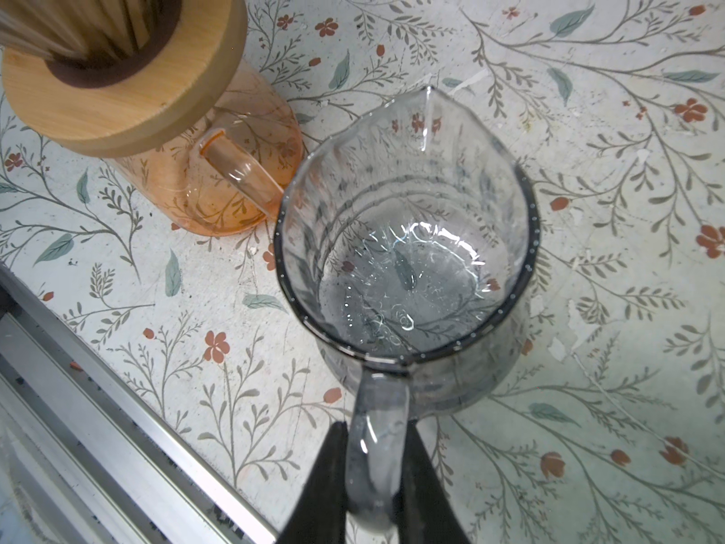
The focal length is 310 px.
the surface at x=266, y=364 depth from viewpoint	7.4 inches.
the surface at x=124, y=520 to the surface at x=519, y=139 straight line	12.5 inches.
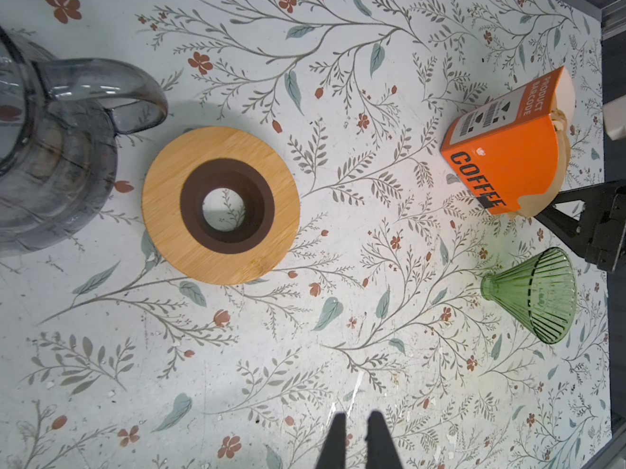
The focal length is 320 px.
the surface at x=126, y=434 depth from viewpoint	8.9 inches.
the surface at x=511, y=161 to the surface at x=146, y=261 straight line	12.6 inches.
